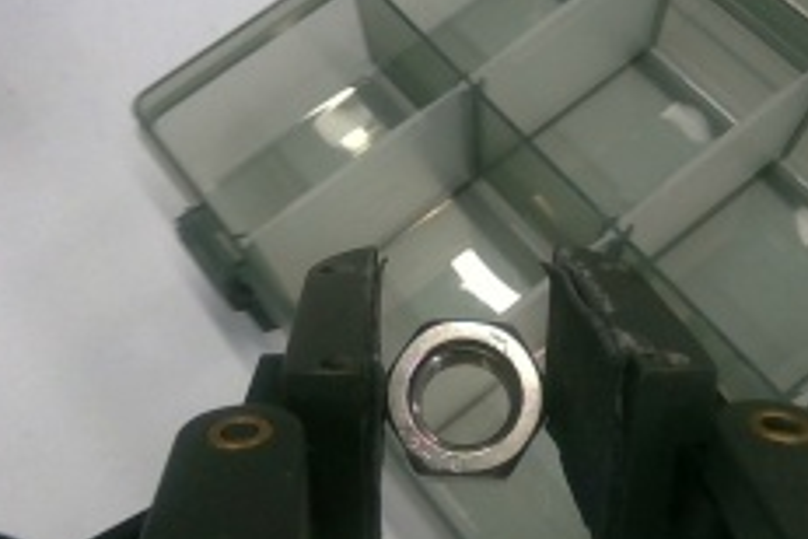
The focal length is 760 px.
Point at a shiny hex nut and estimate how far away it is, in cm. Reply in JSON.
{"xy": [452, 344], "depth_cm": 8.8}
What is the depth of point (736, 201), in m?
0.20
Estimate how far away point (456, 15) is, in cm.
22.6
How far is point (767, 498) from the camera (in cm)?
6.3
